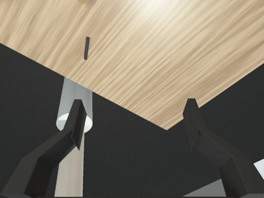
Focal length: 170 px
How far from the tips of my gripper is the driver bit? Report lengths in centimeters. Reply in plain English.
Distance from the claw tips to the driver bit is estimated at 22.9 cm.
